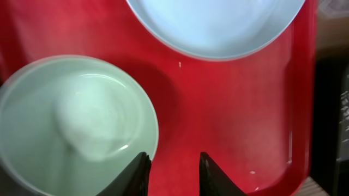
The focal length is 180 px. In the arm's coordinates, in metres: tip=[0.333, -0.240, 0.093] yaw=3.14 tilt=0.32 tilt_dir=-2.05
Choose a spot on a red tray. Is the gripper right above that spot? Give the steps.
Red tray: at (234, 109)
Going straight down, the gripper lands at: (160, 114)
Offset right in the image ≈ 0.086 m
Offset up in the image ≈ 0.002 m
Image right, in the arm's axes = (cos(yaw), sin(yaw)) = (cos(3.14), sin(3.14)) = (-1.000, 0.002)
Image up, in the arm's axes = (-sin(yaw), cos(yaw)) = (-0.002, -1.000)
Move = offset right · image right + offset up · image up = 0.086 · (-1.000, 0.002) + 0.002 · (-0.002, -1.000) = (-0.086, -0.002) m
Target = tip + move = (0.333, -0.240) + (-0.086, -0.002) = (0.247, -0.242) m
Length of the move = √((-0.086)² + (-0.002)²) = 0.086 m
Lined up (within 0.02 m)? 0.086 ≥ 0.02, so no
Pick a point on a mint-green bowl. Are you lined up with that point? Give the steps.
Mint-green bowl: at (72, 120)
Going straight down, the gripper lands at: (160, 114)
Offset right in the image ≈ -0.086 m
Offset up in the image ≈ -0.001 m
Image right, in the arm's axes = (cos(yaw), sin(yaw)) = (cos(3.14), sin(3.14)) = (-1.000, 0.002)
Image up, in the arm's axes = (-sin(yaw), cos(yaw)) = (-0.002, -1.000)
Move = offset right · image right + offset up · image up = -0.086 · (-1.000, 0.002) + (-0.001) · (-0.002, -1.000) = (0.086, 0.001) m
Target = tip + move = (0.333, -0.240) + (0.086, 0.001) = (0.419, -0.239) m
Length of the move = √(0.086² + 0.001²) = 0.086 m
Lined up (within 0.02 m)? 0.086 ≥ 0.02, so no
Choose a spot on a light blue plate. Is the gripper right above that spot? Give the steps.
Light blue plate: at (218, 22)
Going straight down, the gripper lands at: (160, 114)
Offset right in the image ≈ 0.060 m
Offset up in the image ≈ 0.095 m
Image right, in the arm's axes = (cos(yaw), sin(yaw)) = (cos(3.14), sin(3.14)) = (-1.000, 0.002)
Image up, in the arm's axes = (-sin(yaw), cos(yaw)) = (-0.002, -1.000)
Move = offset right · image right + offset up · image up = 0.060 · (-1.000, 0.002) + 0.095 · (-0.002, -1.000) = (-0.060, -0.095) m
Target = tip + move = (0.333, -0.240) + (-0.060, -0.095) = (0.273, -0.335) m
Length of the move = √((-0.060)² + (-0.095)²) = 0.112 m
Lined up (within 0.02 m)? 0.112 ≥ 0.02, so no
